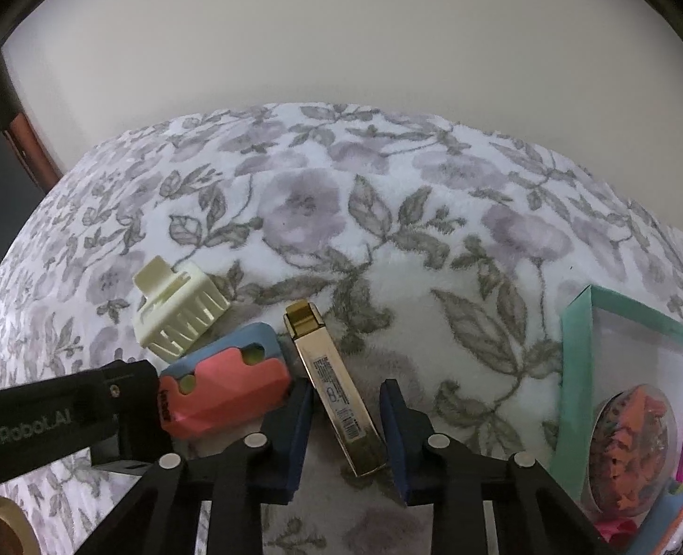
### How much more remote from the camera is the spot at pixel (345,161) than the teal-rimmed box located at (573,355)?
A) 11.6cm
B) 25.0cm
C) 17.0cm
A

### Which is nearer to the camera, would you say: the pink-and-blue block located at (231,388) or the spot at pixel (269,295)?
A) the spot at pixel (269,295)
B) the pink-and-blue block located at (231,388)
B

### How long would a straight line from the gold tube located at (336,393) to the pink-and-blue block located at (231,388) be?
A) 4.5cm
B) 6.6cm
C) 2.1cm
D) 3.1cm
A

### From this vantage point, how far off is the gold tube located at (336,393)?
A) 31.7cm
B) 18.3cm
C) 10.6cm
C

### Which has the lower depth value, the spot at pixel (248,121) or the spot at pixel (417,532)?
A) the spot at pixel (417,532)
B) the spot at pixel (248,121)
A

